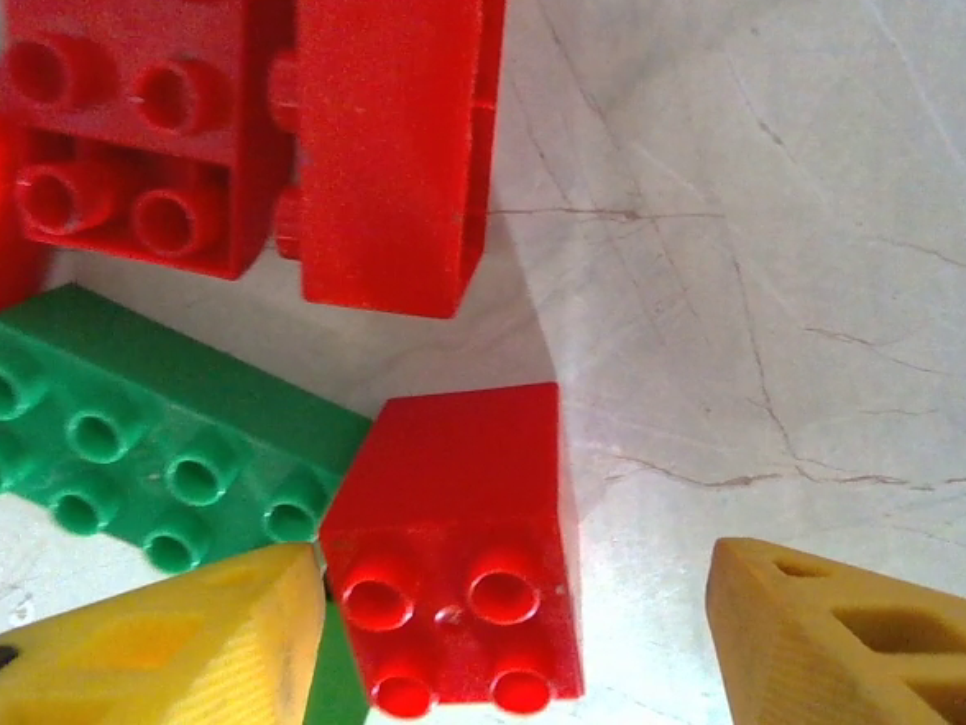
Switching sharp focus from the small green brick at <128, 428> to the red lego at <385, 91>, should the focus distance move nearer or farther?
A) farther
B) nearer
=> B) nearer
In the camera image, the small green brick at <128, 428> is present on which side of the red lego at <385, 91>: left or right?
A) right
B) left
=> B) left
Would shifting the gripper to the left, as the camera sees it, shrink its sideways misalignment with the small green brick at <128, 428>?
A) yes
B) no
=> A) yes
